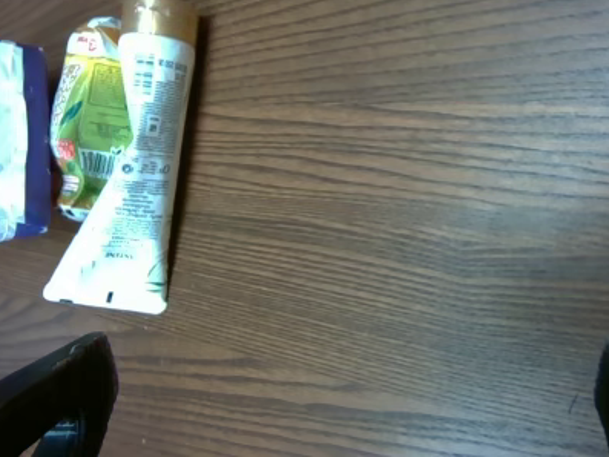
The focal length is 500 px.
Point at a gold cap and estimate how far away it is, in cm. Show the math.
Pixel: (154, 14)
Edges: (123, 11), (197, 24)
Size in pixels = √((197 − 123)² + (24 − 11)²) = 75 px
Actual size ≈ 4.5 cm
Distance = focal length × actual size / size in pixels = 500 × 4.5 / 75 = 30.0 cm
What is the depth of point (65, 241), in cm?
40.4
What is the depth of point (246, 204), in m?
0.33
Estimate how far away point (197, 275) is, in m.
0.34
